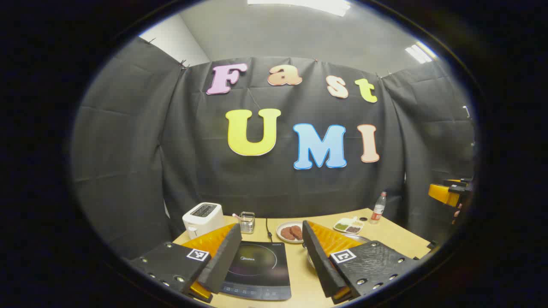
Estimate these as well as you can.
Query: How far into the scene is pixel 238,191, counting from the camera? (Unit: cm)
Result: 84
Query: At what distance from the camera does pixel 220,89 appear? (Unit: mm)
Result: 838
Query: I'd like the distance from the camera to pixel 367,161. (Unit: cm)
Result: 89
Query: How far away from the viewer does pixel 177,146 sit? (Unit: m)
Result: 0.82
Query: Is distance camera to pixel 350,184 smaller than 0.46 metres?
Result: No.
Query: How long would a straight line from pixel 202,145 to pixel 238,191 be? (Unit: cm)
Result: 42
